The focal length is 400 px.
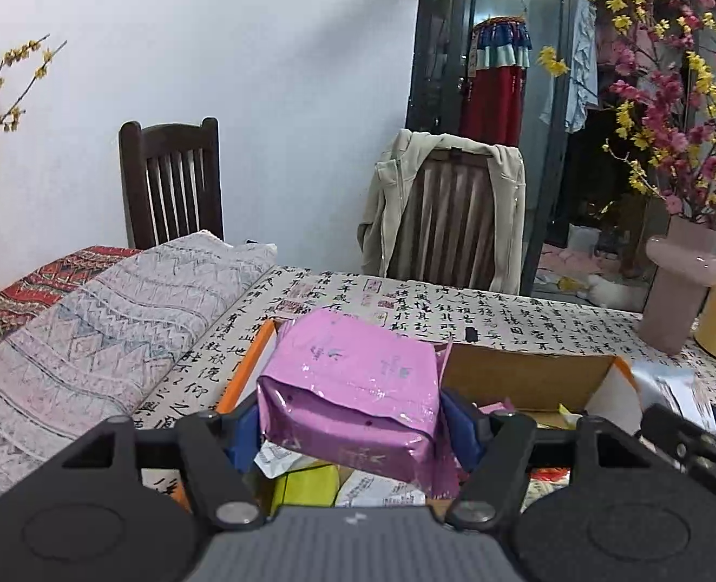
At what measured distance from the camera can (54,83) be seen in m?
0.465

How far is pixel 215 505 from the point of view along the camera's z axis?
60mm

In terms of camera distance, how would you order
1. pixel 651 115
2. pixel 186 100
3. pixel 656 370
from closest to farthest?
pixel 656 370, pixel 651 115, pixel 186 100

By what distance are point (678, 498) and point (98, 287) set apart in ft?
1.757

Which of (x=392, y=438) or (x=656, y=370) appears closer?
(x=392, y=438)

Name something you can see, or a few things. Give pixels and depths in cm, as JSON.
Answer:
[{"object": "open cardboard box", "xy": [526, 375], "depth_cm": 33.1}, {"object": "calligraphy-print cloth", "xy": [526, 315], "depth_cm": 55.8}, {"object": "shiny pink snack packet", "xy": [358, 385], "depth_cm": 13.3}, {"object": "folded patterned blanket", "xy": [66, 342], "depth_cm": 33.4}]

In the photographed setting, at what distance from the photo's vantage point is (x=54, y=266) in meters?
0.538

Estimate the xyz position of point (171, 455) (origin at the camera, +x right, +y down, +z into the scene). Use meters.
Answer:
(-0.046, 0.040, 0.086)

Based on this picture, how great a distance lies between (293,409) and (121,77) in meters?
0.834

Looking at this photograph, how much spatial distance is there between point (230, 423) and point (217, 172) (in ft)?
3.616

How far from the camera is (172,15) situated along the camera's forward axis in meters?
0.736

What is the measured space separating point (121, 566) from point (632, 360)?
58.5 centimetres

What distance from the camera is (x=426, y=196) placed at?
4.285 feet

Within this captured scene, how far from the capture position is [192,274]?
50.7cm

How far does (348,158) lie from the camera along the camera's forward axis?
1758 millimetres

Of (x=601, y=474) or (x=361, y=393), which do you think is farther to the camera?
(x=361, y=393)

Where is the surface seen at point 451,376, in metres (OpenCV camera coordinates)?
(0.080, 0.073, 0.337)

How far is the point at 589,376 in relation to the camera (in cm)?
33.1
